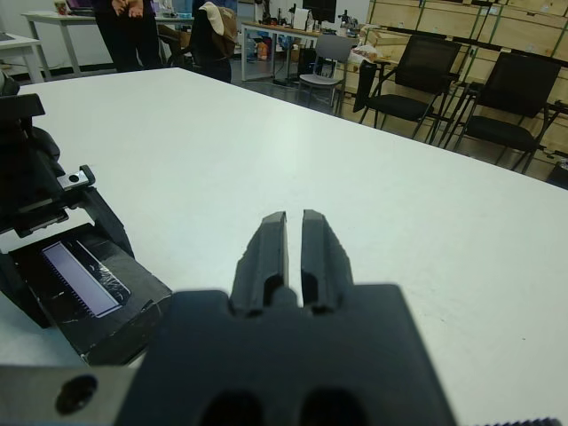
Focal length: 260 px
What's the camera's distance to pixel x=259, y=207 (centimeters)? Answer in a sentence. The camera is separated from pixel x=259, y=207 by 30 centimeters.
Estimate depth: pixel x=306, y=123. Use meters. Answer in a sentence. From the lens, pixel x=306, y=123 is about 0.53 meters away.
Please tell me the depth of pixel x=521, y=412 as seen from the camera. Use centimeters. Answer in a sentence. Seen from the camera, pixel x=521, y=412 lies at a depth of 16 centimeters.
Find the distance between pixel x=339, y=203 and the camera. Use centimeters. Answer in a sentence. Looking through the camera, pixel x=339, y=203 is about 32 centimeters away.
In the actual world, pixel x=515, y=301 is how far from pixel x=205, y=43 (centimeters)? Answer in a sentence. A straight line from pixel x=515, y=301 to pixel x=205, y=43 would be 229 centimeters long.
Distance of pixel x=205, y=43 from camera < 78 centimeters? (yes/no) no
